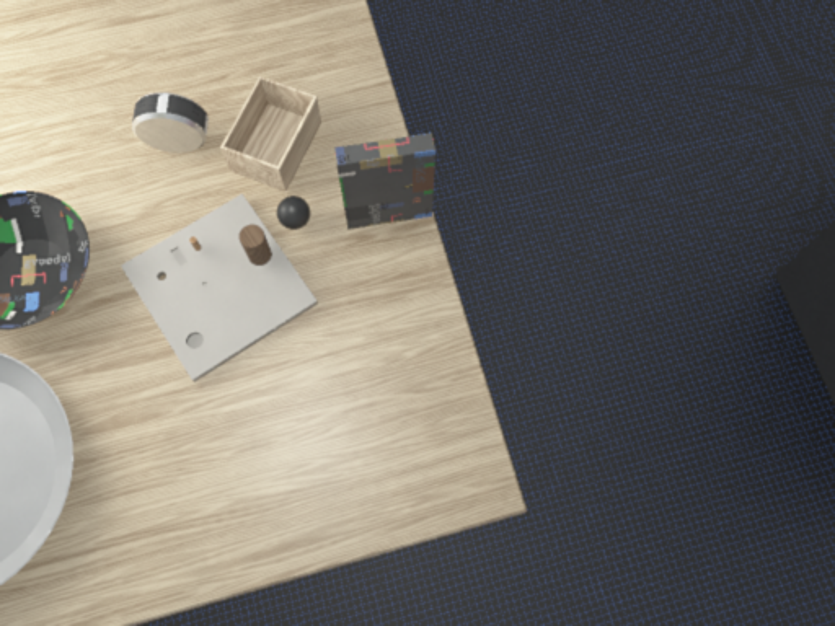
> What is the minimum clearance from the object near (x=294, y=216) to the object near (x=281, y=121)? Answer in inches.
0.8 inches.
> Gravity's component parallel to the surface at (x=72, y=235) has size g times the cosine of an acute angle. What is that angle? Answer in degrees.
43°.
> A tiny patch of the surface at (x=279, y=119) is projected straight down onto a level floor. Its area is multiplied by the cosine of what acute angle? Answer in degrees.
1°.
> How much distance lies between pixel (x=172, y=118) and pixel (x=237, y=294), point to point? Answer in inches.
8.4 inches.
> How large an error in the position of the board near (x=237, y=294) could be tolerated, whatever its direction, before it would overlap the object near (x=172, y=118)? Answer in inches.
3.0 inches.
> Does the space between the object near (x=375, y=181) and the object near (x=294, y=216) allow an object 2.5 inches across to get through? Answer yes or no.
No.
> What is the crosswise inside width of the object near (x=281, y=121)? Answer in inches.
2.7 inches.
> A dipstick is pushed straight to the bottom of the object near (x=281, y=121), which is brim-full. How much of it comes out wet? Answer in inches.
2.1 inches.
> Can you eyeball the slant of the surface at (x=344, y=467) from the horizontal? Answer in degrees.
0°.
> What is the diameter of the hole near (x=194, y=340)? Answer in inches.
0.8 inches.
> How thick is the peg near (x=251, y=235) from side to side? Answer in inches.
1.1 inches.
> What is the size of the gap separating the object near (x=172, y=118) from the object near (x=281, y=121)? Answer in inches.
1.2 inches.
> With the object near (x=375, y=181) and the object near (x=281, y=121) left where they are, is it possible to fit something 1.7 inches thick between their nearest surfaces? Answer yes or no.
Yes.
